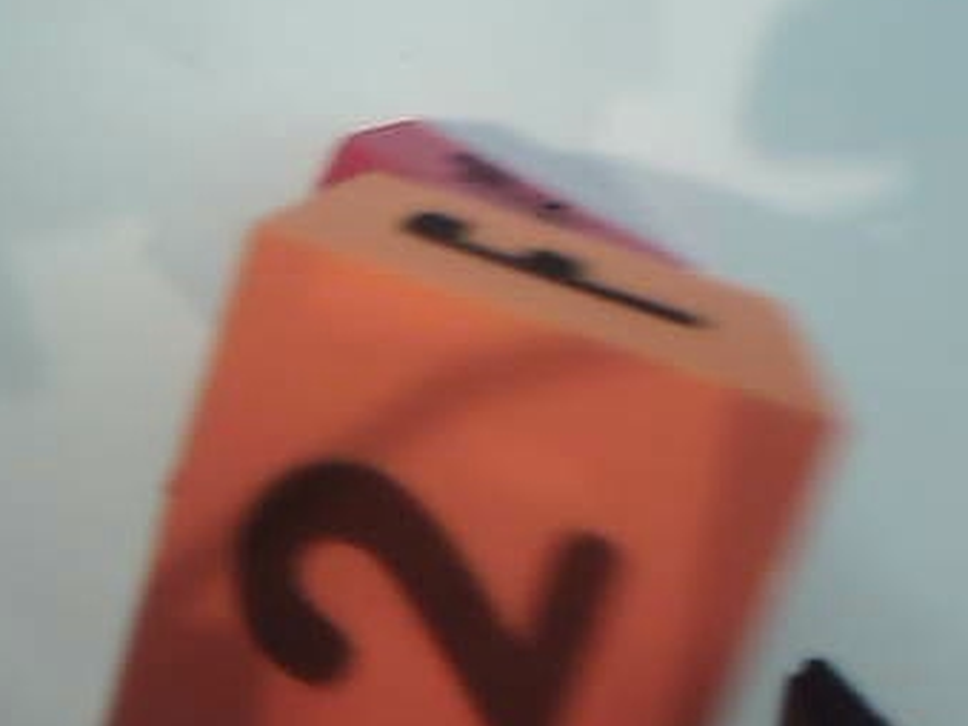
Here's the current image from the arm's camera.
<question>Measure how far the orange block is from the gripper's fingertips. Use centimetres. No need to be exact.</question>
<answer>2cm.</answer>
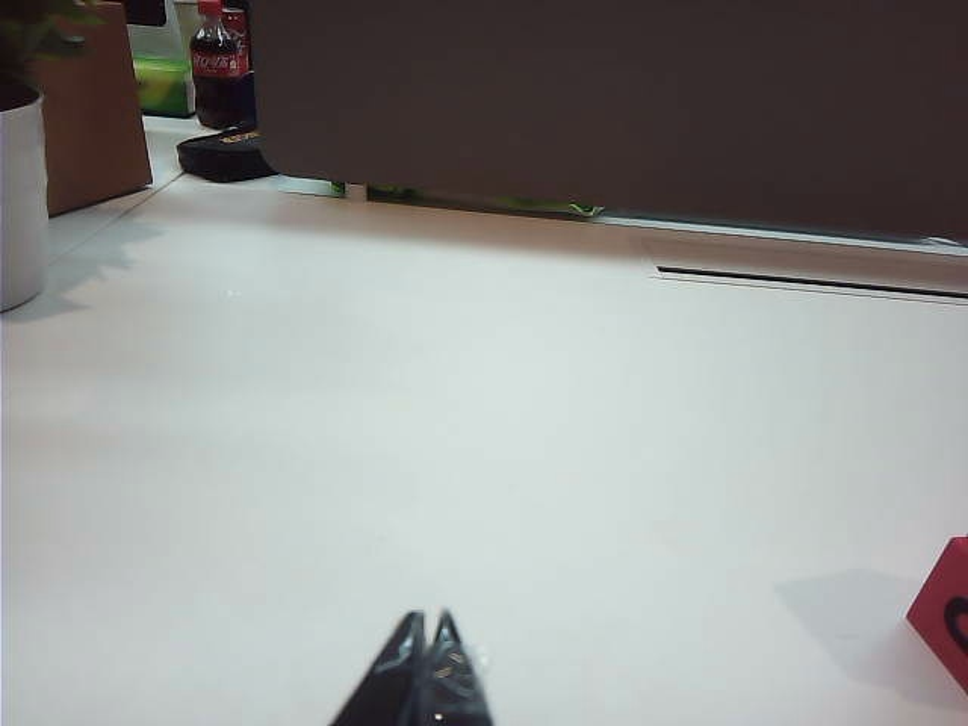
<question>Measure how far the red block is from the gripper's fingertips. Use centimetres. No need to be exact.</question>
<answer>29cm.</answer>
